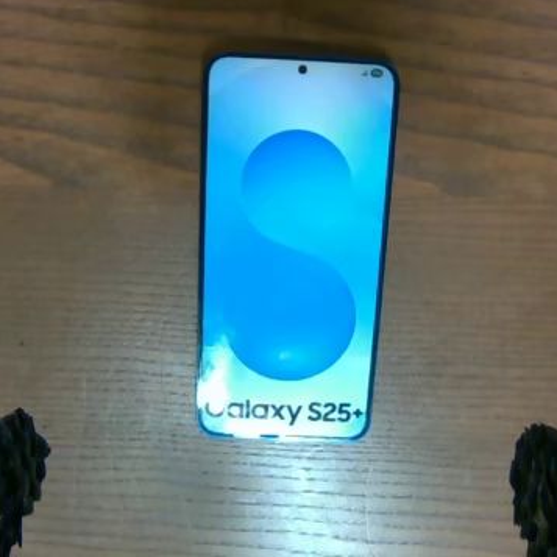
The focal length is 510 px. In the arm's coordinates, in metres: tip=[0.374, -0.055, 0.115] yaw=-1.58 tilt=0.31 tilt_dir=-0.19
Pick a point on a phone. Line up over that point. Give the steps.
Phone: at (298, 109)
Spot straight below the gripper: (258, 316)
Error right in the image ~ 0.015 m
Error up in the image ~ 0.081 m
Image right, in the arm's axes = (cos(yaw), sin(yaw)) = (cos(-1.58), sin(-1.58)) = (-0.009, -1.000)
Image up, in the arm's axes = (-sin(yaw), cos(yaw)) = (1.000, -0.009)
Move = error right * image right + error up * image up = 0.015 * (-0.009, -1.000) + 0.081 * (1.000, -0.009) = (0.081, -0.016) m
Target = tip + move = (0.374, -0.055) + (0.081, -0.016) = (0.455, -0.071) m
Distance to move = sqrt(0.081**2 + (-0.016)**2) = 0.083 m
Lined up to begin with (within 0.02 m)? 0.083 >= 0.02, so no
